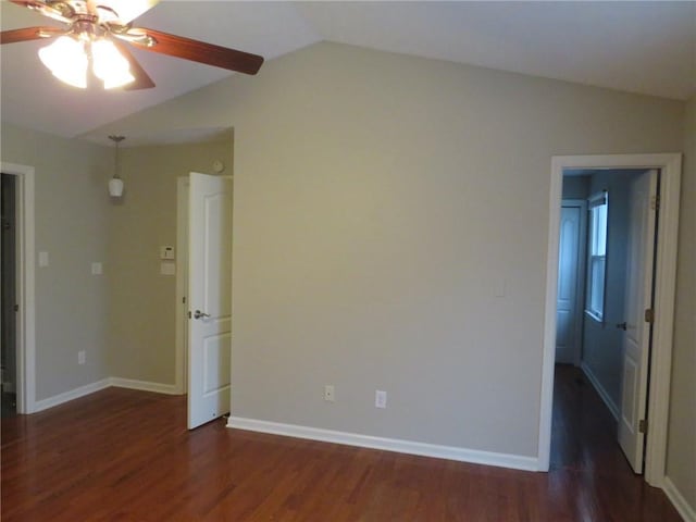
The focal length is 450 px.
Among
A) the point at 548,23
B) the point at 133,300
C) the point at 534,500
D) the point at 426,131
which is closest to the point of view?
the point at 548,23

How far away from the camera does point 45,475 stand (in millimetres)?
2781

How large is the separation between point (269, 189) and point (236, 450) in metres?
1.93

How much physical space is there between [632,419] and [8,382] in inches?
202

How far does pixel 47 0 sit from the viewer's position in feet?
5.24

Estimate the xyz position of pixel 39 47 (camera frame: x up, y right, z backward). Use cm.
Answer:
(131, -190, -274)

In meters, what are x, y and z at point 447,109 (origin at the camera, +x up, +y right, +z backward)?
(1.04, 0.68, -3.04)

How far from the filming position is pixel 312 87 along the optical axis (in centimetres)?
332

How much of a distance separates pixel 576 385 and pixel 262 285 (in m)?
3.63

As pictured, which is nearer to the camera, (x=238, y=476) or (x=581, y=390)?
(x=238, y=476)

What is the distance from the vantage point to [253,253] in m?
3.48

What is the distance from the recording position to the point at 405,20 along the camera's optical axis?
259 cm

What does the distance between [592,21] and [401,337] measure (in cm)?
213

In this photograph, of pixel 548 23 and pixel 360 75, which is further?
pixel 360 75

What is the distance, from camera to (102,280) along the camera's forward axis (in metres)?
4.37

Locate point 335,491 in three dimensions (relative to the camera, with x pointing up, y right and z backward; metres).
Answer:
(-1.39, -0.08, -2.68)

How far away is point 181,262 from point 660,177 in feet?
12.6

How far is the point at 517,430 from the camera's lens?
2988 mm

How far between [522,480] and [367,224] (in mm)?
1964

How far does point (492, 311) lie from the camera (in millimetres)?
3010

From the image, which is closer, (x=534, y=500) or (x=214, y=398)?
(x=534, y=500)

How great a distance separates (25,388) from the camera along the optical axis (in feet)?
12.1

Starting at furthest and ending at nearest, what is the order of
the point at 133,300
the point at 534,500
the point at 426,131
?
the point at 133,300, the point at 426,131, the point at 534,500
